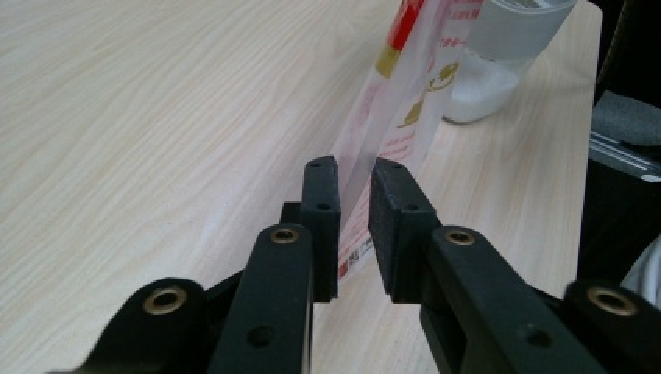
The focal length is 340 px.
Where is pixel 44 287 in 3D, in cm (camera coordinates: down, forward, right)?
(5.7, 19.2, -16.3)

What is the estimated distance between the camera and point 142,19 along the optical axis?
333 mm

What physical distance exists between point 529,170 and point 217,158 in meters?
0.247

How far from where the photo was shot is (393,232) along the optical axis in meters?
0.084

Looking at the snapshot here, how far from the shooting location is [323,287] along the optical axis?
0.085 metres

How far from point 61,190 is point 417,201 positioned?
0.804 feet

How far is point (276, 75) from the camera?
30.7cm

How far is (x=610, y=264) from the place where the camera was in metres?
0.310

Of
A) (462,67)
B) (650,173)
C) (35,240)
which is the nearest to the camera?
(35,240)

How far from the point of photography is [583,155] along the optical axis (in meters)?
0.289

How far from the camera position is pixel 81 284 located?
19.5cm

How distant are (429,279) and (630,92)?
5.168 ft

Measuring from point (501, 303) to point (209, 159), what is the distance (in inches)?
9.06

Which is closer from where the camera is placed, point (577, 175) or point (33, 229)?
point (33, 229)

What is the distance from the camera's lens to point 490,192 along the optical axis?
10.15 inches

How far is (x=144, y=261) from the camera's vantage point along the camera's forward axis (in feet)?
0.674

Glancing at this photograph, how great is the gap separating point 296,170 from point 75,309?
0.156 metres

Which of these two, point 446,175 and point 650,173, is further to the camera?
point 650,173

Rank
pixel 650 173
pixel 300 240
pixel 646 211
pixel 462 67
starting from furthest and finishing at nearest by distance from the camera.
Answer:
pixel 650 173 → pixel 646 211 → pixel 462 67 → pixel 300 240

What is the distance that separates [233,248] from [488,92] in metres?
0.228

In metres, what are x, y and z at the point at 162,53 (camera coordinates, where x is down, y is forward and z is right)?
(-0.123, 0.309, -0.154)

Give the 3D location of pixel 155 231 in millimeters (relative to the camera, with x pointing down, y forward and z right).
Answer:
(28, 216, -112)

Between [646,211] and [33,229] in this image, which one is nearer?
[33,229]
